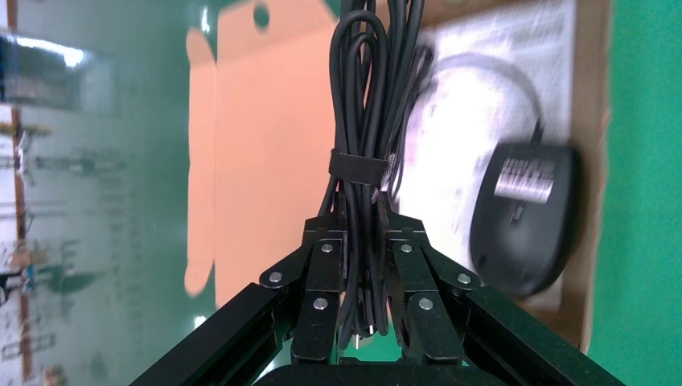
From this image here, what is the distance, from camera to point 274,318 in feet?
0.34

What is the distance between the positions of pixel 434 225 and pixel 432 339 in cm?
20.7

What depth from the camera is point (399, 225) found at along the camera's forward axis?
0.14 m

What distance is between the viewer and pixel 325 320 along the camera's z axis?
89mm

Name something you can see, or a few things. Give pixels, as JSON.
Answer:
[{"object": "bundled data cable", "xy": [367, 105]}]

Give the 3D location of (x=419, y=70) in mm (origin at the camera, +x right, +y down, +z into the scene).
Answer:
(63, -103, 282)

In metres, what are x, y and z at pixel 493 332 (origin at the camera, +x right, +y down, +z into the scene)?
(0.041, 0.037, 0.094)

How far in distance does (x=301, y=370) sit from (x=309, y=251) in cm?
5.6

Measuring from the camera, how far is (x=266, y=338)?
0.10 m

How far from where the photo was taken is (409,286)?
0.10 meters

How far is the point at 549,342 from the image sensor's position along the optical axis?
0.277 feet

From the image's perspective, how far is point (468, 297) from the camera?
0.10 m

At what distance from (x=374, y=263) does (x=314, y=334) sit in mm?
71

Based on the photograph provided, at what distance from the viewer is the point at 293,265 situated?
11.5 cm
